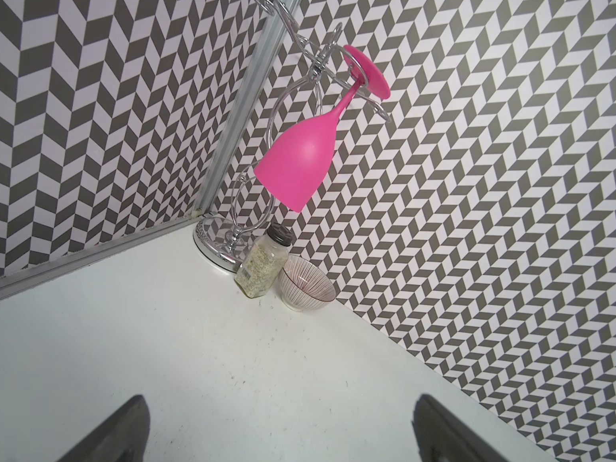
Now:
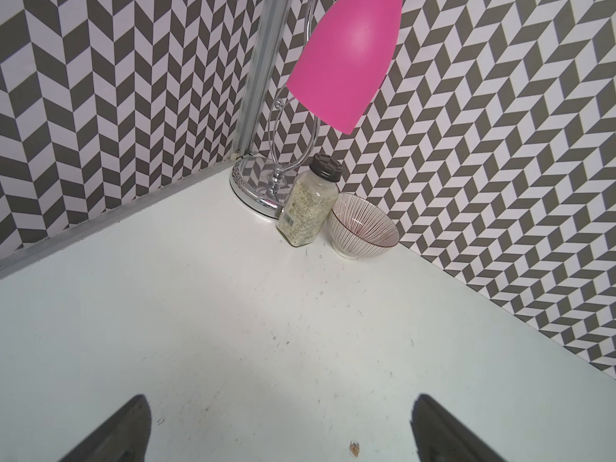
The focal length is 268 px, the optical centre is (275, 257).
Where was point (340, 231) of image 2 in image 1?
[289, 287]
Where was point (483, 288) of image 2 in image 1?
[401, 340]
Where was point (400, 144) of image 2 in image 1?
[335, 220]
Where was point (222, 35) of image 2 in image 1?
[199, 120]
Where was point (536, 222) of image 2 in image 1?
[432, 288]
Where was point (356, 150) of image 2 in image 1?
[302, 220]
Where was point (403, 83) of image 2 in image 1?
[338, 176]
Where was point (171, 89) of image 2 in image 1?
[150, 156]
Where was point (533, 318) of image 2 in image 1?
[438, 365]
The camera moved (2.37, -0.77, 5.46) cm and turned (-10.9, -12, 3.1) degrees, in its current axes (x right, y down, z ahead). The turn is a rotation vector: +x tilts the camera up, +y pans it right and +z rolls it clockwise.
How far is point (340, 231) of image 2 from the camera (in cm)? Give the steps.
Same point in image 1: (289, 287)
Lens distortion: small
Without the rotation = (289, 287) rotated by (10.9, 12, -3.1) degrees = (347, 233)
Disparity in x = 347 - 340 = 7 px, too small to triangulate
Depth ~ 36.6 cm
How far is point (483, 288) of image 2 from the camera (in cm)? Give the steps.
Same point in image 1: (401, 340)
Lens distortion: small
Without the rotation = (401, 340) rotated by (10.9, 12, -3.1) degrees = (475, 285)
Disparity in x = 475 - 483 = -8 px, too small to triangulate
Depth ~ 51.7 cm
